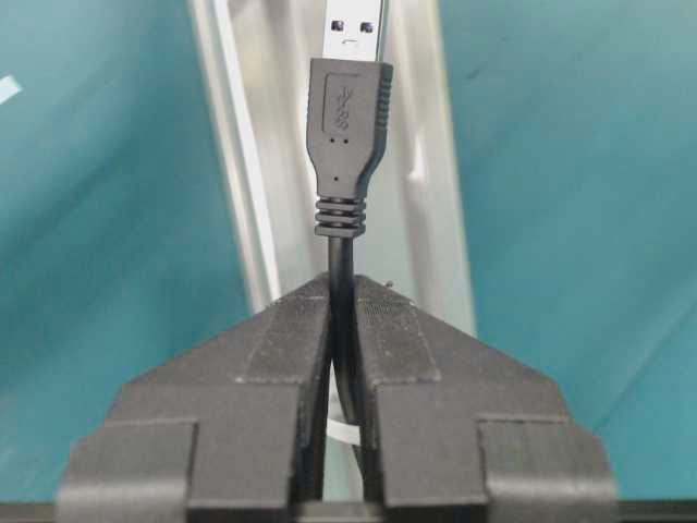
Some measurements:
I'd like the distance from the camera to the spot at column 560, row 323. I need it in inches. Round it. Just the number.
10
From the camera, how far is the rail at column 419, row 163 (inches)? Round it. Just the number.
8
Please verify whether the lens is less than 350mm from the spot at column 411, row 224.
yes
